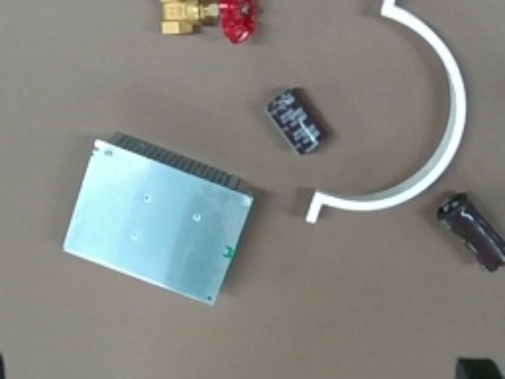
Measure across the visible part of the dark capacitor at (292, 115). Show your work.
Real size ≈ 5.4 cm
Edges: (278, 92), (315, 152)
Size in pixels = √((315 − 278)² + (152 − 92)²) = 70 px
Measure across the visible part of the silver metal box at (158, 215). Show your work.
Real size ≈ 13.1 cm
Edges: (82, 188), (239, 245)
Size in pixels = √((239 − 82)² + (245 − 188)²) = 167 px
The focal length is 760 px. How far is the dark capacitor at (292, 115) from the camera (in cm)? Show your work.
Depth = focal length × real size ÷ size in pixels = 760 × 5.4 ÷ 70 = 58.6 cm
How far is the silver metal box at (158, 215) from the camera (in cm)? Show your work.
Depth = focal length × real size ÷ size in pixels = 760 × 13.1 ÷ 167 = 59.6 cm
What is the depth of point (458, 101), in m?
0.579
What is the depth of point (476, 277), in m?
0.631
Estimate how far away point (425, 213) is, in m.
0.622
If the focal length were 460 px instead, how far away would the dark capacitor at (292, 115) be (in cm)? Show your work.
Depth = focal length × real size ÷ size in pixels = 460 × 5.4 ÷ 70 = 35.5 cm
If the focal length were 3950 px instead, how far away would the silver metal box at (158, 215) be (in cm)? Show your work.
Depth = focal length × real size ÷ size in pixels = 3950 × 13.1 ÷ 167 = 309.9 cm
